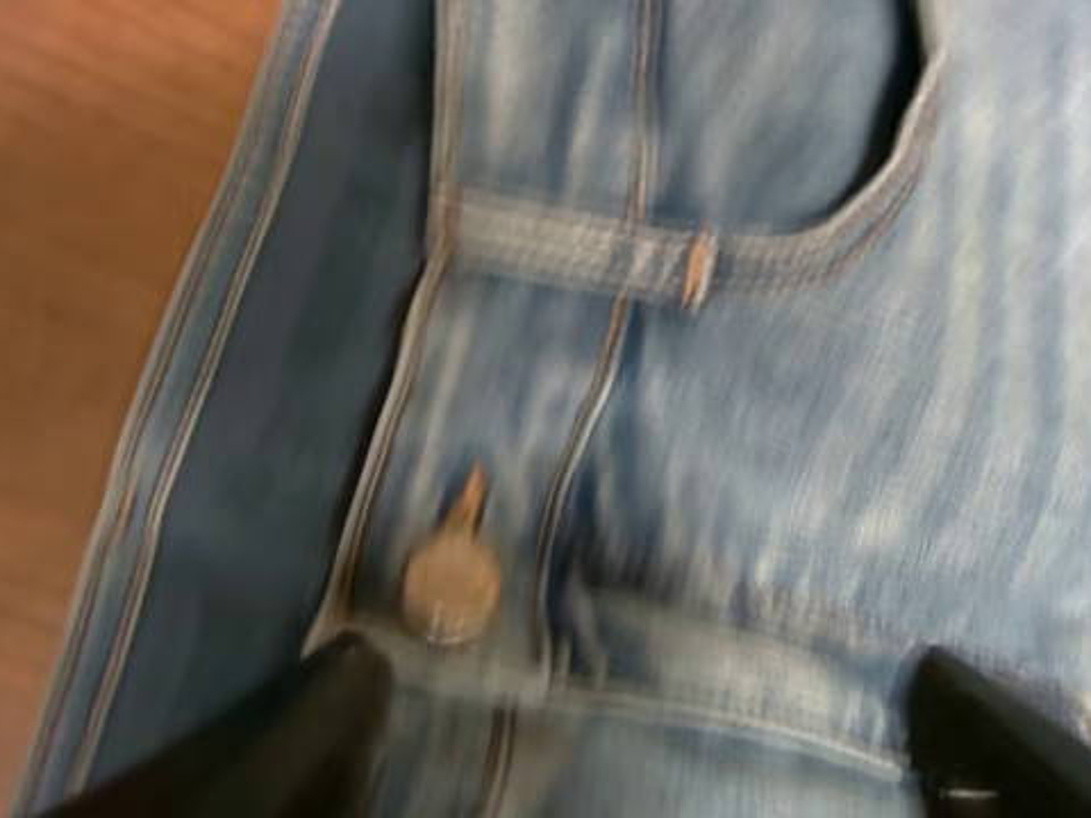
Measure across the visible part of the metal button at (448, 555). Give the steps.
Actual size ≈ 1.6 cm
Opposite edges: (412, 555), (494, 555)
Apparent size = 494 - 412 = 82 px
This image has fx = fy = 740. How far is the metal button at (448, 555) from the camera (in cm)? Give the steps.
Distance = focal length × actual size / apparent size = 740 × 1.6 / 82 = 14.4 cm
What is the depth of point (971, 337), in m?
0.184
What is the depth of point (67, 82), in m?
0.126
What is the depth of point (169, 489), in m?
0.135
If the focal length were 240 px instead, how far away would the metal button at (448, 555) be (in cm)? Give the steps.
Distance = focal length × actual size / apparent size = 240 × 1.6 / 82 = 4.7 cm
